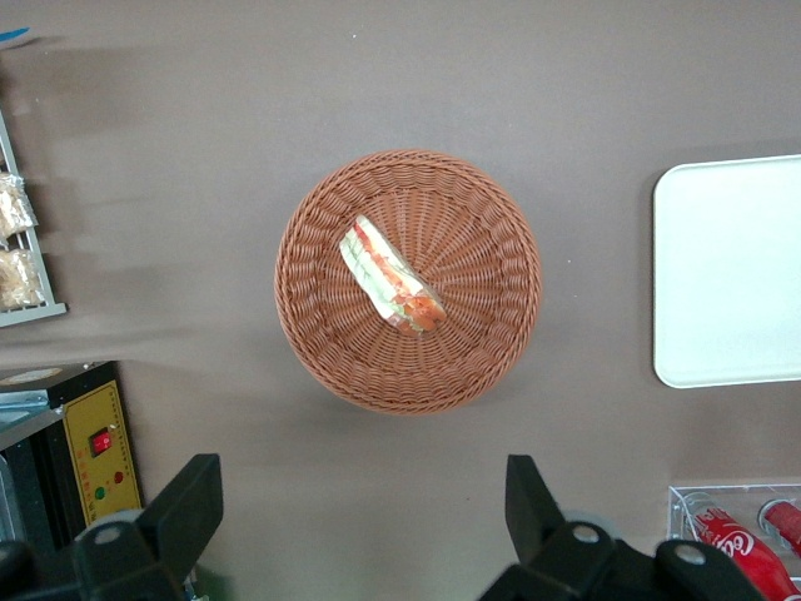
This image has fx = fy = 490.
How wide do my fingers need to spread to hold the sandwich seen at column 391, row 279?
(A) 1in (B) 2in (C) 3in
(B) 2in
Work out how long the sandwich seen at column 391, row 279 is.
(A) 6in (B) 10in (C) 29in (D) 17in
(A) 6in
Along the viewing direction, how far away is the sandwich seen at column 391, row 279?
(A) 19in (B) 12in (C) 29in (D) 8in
(A) 19in
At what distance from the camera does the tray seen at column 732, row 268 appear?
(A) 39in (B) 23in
(B) 23in
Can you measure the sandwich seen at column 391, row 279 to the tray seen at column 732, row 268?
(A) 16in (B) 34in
(A) 16in
